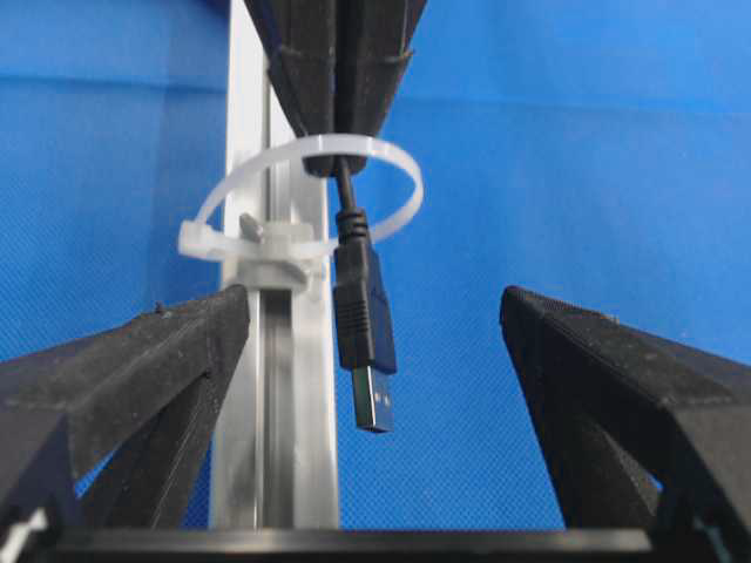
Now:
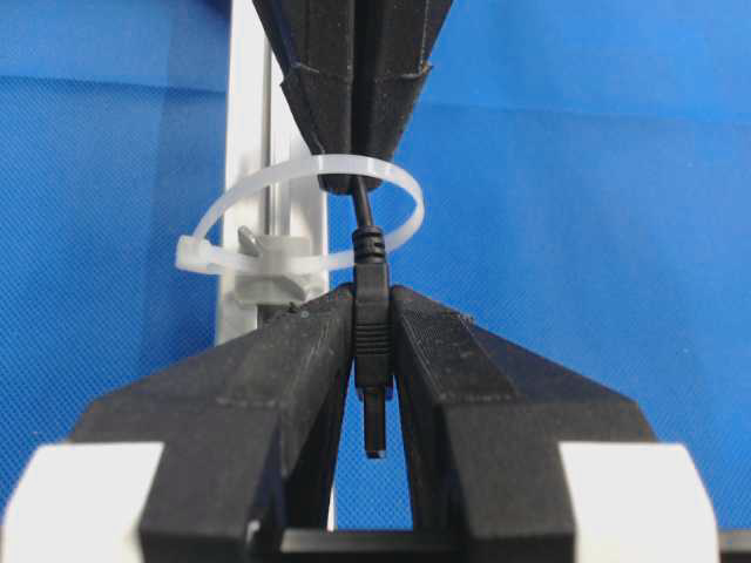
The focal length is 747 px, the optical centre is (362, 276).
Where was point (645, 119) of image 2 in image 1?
[640, 111]
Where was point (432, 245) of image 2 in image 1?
[430, 235]
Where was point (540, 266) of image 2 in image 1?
[538, 255]
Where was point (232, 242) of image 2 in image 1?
[234, 228]
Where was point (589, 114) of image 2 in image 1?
[584, 107]
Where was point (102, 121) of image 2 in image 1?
[104, 118]
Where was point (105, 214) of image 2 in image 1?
[106, 207]
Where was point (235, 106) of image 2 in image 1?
[234, 100]
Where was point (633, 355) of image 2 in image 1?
hidden
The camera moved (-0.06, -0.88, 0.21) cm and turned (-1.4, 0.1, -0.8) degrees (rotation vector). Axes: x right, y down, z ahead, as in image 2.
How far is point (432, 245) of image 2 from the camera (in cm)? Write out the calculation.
Same point in image 1: (430, 235)
Lens distortion: small
Corrected for the turn = (430, 235) rotated by (1.4, -0.1, 0.8) degrees = (429, 218)
Disparity in y = 218 − 245 = -27 px
Pixels from centre = 218 − 276 = -58 px
Depth = (focal length × move down − pixels from centre × move ahead) / disparity = (747 × (-0.88) − (-58) × 0.21) / (-27) = (-657.36 − (-12.18)) / (-27) = -645.18 / (-27) = 23.9 cm
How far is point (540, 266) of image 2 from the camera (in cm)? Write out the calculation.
Same point in image 1: (538, 255)
Lens distortion: small
Corrected for the turn = (538, 255) rotated by (1.4, -0.1, 0.8) degrees = (537, 239)
Disparity in y = 239 − 266 = -27 px
Pixels from centre = 239 − 276 = -37 px
Depth = (focal length × move down − pixels from centre × move ahead) / disparity = (747 × (-0.88) − (-37) × 0.21) / (-27) = (-657.36 − (-7.77)) / (-27) = -649.59 / (-27) = 24.1 cm
